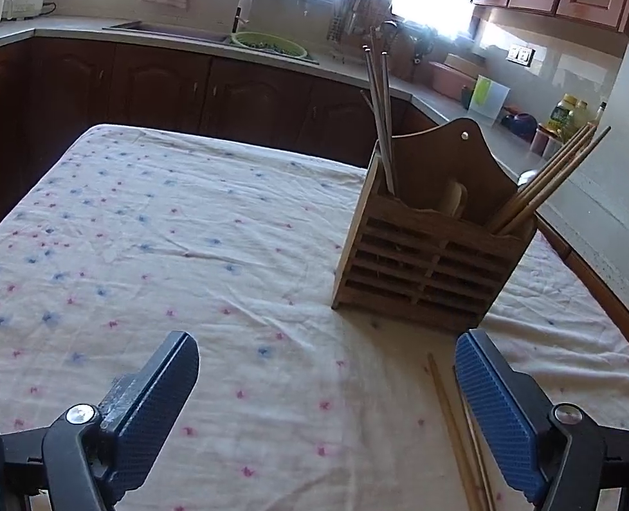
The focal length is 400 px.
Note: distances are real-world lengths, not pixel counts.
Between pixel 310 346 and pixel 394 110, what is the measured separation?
4.043 ft

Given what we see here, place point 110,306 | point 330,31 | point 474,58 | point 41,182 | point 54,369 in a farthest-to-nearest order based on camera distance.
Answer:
point 474,58, point 330,31, point 41,182, point 110,306, point 54,369

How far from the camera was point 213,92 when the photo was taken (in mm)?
1251

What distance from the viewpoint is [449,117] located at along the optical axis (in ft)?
3.692

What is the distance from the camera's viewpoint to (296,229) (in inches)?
17.78

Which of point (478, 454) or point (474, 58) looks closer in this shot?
point (478, 454)

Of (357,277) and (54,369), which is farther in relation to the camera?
(357,277)

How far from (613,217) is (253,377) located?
946mm

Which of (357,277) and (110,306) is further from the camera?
(357,277)

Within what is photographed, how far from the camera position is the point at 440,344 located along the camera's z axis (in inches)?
13.77

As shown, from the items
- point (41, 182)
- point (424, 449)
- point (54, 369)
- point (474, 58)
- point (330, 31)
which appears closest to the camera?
point (54, 369)

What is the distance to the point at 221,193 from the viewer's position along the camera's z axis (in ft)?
1.540

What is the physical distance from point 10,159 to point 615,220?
6.239ft

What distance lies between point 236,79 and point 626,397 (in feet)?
4.397

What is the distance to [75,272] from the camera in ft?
0.961

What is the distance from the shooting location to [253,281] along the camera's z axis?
14.00 inches

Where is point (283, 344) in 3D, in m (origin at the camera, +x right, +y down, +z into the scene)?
(-0.024, 0.069, 0.303)

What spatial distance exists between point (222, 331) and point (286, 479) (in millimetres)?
126

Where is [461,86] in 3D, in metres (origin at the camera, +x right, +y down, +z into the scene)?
(0.655, -0.746, 1.568)

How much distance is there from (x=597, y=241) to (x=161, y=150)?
29.07 inches

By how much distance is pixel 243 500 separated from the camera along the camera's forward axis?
0.193 metres

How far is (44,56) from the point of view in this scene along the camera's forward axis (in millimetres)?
1049

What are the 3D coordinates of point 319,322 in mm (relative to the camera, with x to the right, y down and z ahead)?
(4, 57, 335)
